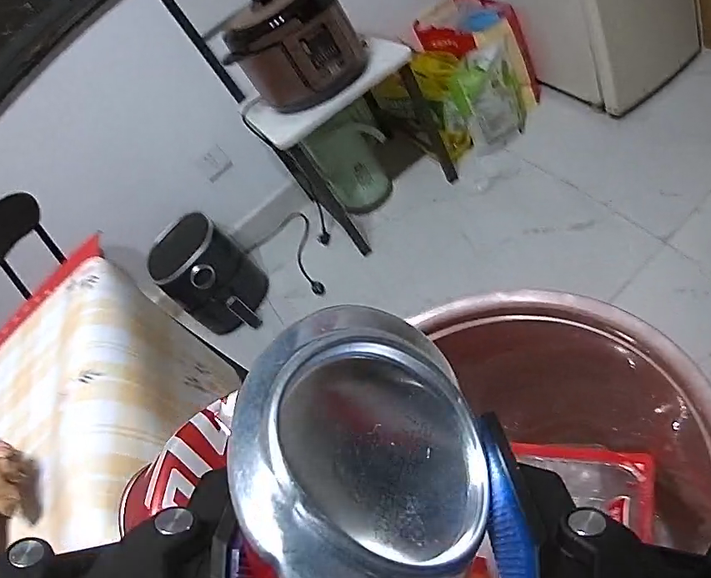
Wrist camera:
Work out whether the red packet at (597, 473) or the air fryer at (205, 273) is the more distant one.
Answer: the air fryer
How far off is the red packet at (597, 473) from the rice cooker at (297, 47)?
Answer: approximately 37.9 inches
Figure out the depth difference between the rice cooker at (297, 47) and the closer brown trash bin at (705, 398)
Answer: approximately 30.6 inches
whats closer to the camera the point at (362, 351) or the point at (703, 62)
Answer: the point at (362, 351)
